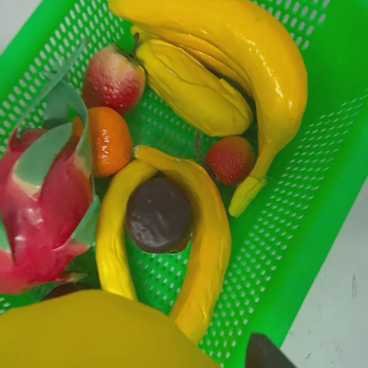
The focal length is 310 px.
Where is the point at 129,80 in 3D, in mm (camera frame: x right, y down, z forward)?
(-50, -90, 282)

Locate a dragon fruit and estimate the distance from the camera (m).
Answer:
[36, 219], 0.198 m

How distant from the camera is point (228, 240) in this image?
10.46 inches

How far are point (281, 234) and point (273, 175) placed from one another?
0.278 feet

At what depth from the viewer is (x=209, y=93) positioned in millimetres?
281

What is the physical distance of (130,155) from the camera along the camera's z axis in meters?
0.288

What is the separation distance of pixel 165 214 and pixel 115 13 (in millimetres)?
169

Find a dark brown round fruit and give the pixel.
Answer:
(158, 214)

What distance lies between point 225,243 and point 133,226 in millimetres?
74

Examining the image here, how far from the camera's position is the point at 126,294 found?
0.256 m

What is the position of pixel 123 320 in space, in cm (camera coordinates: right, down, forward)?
(-1.7, 3.6, 8.6)

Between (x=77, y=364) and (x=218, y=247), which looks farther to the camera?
(x=218, y=247)

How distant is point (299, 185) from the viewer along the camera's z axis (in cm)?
26.0

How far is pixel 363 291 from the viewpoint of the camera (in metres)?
0.305

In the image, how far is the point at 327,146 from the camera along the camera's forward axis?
260mm

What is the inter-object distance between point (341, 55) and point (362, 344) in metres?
0.215

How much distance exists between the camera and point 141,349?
0.080m
